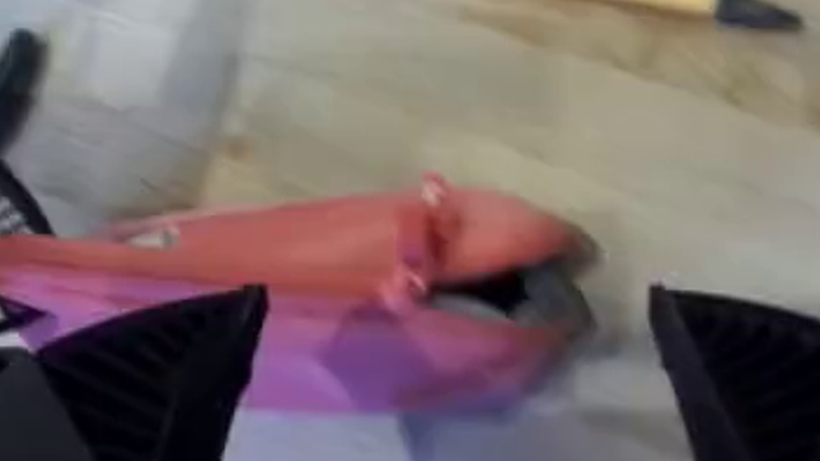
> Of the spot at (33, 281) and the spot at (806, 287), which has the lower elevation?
spot at (806, 287)
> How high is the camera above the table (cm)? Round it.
35
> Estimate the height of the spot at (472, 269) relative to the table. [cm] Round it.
8
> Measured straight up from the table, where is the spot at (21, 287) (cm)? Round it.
9
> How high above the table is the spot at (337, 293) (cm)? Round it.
8
